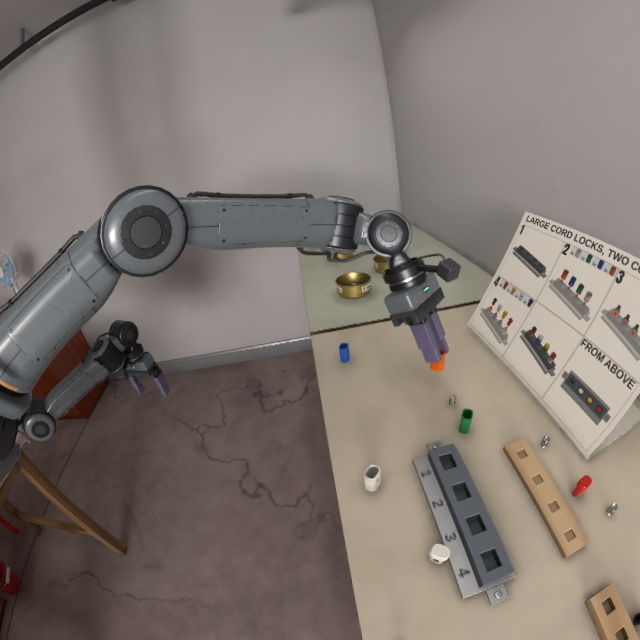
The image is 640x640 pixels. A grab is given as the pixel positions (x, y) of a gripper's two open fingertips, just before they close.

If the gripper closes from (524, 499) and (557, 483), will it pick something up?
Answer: Yes

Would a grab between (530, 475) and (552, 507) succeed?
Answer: No

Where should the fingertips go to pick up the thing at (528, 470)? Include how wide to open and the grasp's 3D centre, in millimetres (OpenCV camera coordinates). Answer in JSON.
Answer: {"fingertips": [[526, 503], [559, 486]], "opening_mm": 62, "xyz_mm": [308, 241, 313]}

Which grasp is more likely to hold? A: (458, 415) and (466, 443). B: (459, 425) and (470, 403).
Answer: A

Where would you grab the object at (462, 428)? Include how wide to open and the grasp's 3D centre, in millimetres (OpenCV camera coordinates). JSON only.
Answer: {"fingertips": [[452, 424], [474, 434]], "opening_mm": 41, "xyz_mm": [225, 172, 444]}

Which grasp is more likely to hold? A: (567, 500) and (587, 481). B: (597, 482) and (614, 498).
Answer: A

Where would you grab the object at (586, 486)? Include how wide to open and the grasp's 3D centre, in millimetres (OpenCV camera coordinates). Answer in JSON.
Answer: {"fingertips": [[570, 482], [586, 499]], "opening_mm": 39, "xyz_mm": [359, 238, 291]}

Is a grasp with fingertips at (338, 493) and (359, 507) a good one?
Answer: No

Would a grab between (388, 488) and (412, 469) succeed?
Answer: No

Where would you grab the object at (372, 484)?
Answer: [[360, 476], [385, 488]]

